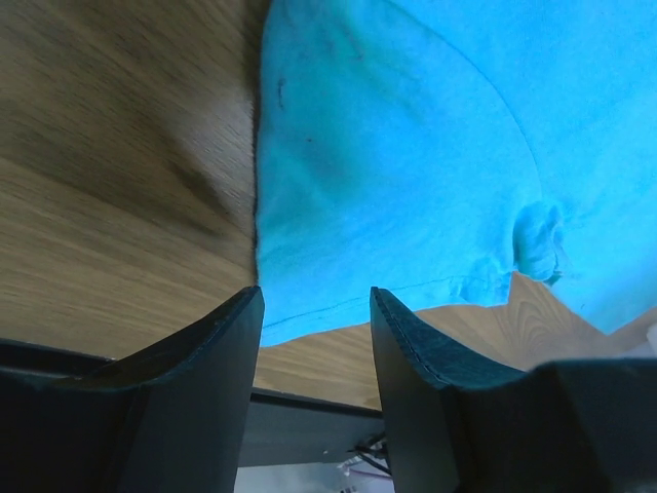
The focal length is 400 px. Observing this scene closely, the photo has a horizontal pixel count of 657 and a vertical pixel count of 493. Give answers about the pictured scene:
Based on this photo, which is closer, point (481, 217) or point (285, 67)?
point (285, 67)

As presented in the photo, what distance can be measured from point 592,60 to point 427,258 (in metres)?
0.11

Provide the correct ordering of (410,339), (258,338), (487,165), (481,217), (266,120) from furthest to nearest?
(481,217) → (487,165) → (258,338) → (266,120) → (410,339)

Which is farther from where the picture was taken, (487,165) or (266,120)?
(487,165)

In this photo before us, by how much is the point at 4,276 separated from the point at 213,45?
0.10 m

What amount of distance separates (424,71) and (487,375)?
0.284 feet

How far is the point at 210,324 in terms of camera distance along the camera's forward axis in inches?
4.09

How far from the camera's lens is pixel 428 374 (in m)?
0.07

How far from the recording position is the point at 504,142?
0.15 meters

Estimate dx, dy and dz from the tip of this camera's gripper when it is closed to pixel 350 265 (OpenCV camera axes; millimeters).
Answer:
(15, -10, 41)

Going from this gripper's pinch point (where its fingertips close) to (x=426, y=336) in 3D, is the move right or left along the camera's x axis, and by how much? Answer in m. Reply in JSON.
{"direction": "right", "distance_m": 0.028}

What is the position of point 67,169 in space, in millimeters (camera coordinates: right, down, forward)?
(-73, -23, 110)

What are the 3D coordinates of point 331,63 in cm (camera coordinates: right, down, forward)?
(0.0, -5.1, 10.7)

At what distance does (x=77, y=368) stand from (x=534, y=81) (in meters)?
0.22

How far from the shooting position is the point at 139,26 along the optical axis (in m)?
0.09

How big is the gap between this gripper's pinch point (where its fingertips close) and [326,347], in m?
0.12

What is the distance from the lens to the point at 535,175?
178mm

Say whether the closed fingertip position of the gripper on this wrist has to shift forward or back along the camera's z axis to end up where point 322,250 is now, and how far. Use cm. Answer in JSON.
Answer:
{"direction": "forward", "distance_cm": 2.5}

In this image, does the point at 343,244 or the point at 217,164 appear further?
the point at 343,244

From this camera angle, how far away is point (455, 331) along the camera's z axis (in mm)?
320

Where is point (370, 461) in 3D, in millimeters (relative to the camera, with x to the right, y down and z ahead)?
(56, 305, 582)

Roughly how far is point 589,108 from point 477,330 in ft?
0.72

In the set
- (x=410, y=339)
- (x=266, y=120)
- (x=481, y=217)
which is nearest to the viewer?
(x=410, y=339)

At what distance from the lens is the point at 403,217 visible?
0.569 feet

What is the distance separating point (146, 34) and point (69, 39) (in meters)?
0.02

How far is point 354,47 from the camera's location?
0.341 ft

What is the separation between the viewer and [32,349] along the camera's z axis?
0.539 feet
